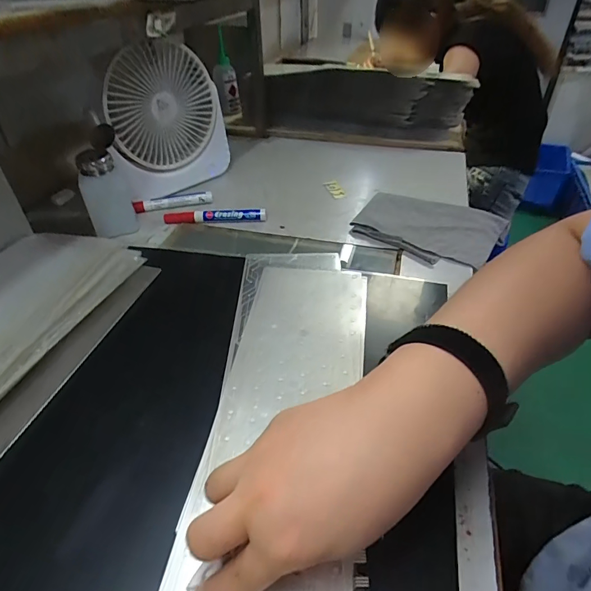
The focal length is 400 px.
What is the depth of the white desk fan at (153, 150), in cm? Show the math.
Edges: (135, 41), (135, 231)
Actual size ≈ 26.0 cm
Apparent size = 231 - 41 = 190 px
Distance = focal length * actual size / apparent size = 400 * 26.0 / 190 = 54.7 cm
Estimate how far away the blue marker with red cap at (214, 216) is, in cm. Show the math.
Edges: (163, 218), (266, 215)
Actual size ≈ 14.1 cm
Apparent size = sqrt((266 - 163)^2 + (218 - 215)^2) = 103 px
Distance = focal length * actual size / apparent size = 400 * 14.1 / 103 = 54.8 cm
